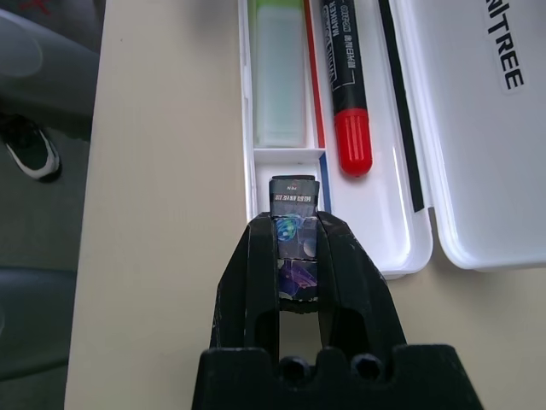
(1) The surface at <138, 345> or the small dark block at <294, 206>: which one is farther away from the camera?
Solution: The surface at <138, 345>
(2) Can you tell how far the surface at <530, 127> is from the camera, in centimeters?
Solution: ~12.3 cm
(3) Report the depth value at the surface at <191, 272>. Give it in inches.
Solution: ~6.1 in
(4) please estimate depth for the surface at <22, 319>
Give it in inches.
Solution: ~10.6 in
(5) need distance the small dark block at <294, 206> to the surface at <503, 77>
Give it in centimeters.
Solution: ~10.3 cm
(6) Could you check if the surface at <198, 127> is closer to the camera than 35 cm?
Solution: Yes
